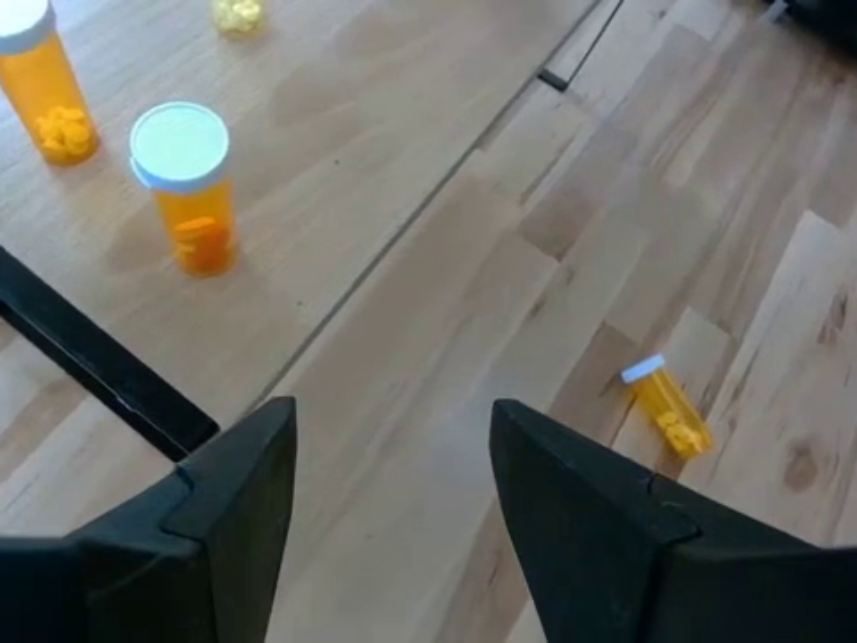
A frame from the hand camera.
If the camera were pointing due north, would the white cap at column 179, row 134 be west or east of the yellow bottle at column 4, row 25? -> East
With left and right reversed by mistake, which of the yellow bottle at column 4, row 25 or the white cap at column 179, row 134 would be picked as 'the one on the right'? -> The yellow bottle
